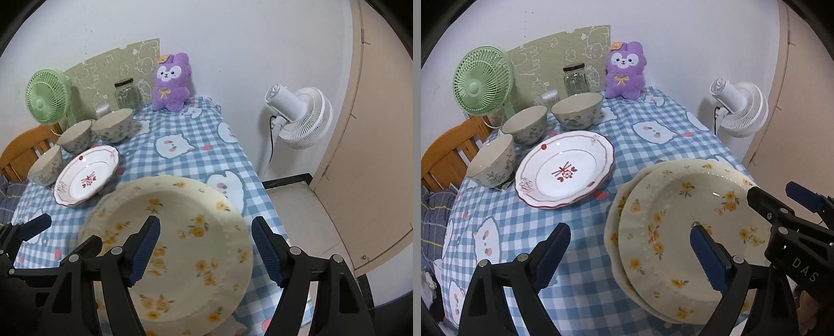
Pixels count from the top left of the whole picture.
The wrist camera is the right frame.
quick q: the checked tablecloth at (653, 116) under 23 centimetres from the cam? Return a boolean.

False

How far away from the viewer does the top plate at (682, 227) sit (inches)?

7.1 inches

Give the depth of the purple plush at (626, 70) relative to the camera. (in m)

0.412 metres

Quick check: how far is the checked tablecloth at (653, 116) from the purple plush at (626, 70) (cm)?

19.5 centimetres

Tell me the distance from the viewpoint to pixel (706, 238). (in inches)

3.5 inches

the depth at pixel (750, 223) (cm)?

15.5 centimetres

